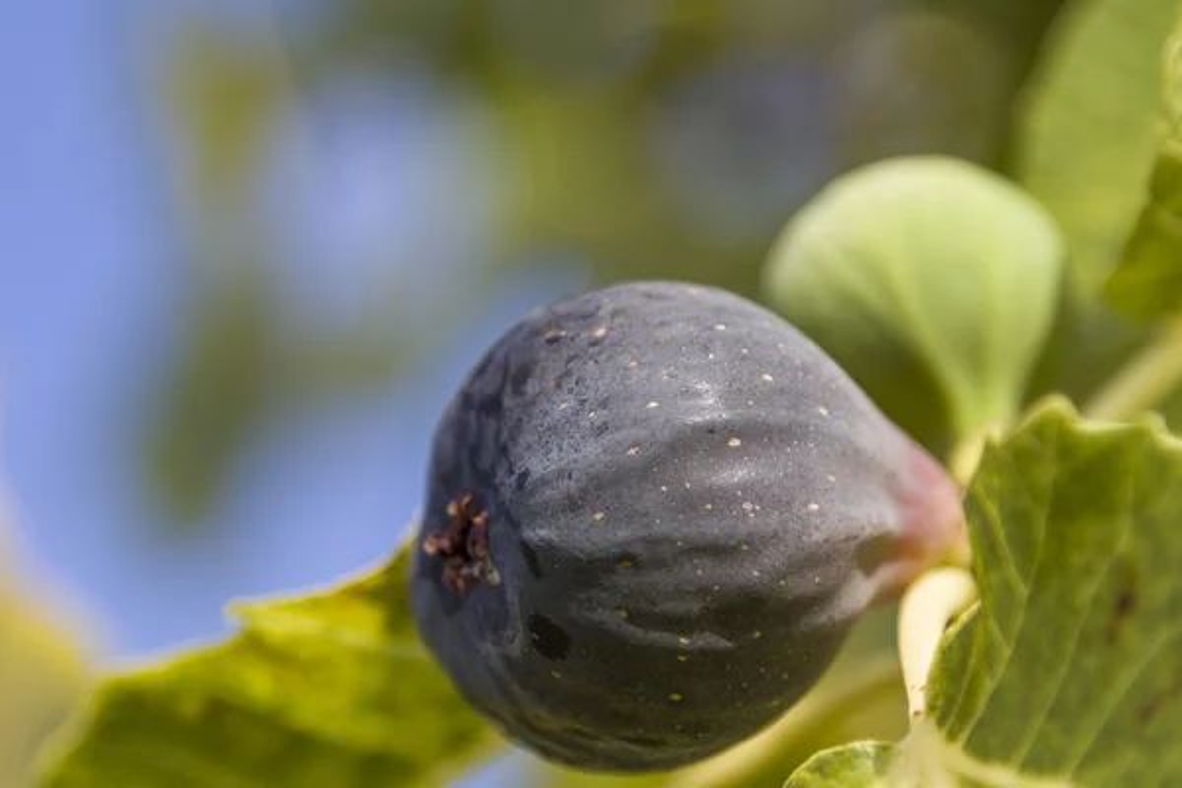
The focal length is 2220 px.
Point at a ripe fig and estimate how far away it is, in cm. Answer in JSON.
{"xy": [660, 526], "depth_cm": 20.3}
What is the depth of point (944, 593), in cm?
22.8
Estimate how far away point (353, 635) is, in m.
0.276
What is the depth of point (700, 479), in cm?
20.5
